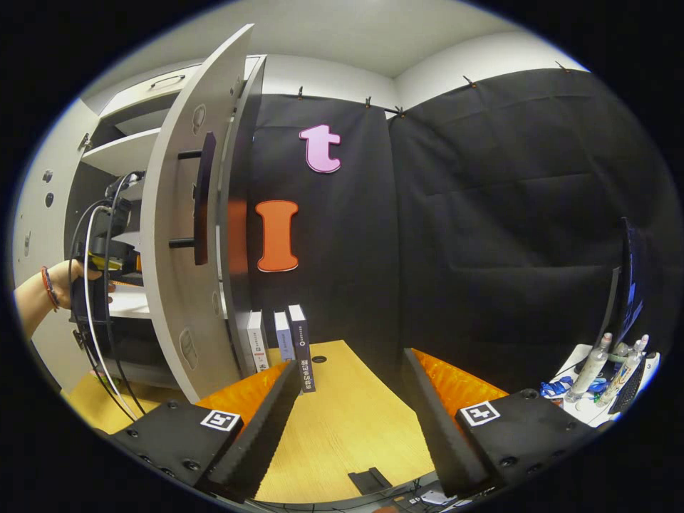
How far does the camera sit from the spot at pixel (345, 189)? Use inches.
39.4
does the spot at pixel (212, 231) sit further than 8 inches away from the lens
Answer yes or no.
Yes
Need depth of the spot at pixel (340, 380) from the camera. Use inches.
26.1
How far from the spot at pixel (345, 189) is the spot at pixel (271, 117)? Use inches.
22.0
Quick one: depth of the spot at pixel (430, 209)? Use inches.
38.2
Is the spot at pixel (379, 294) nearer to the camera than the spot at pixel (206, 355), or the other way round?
spot at pixel (206, 355)
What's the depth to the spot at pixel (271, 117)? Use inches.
33.9
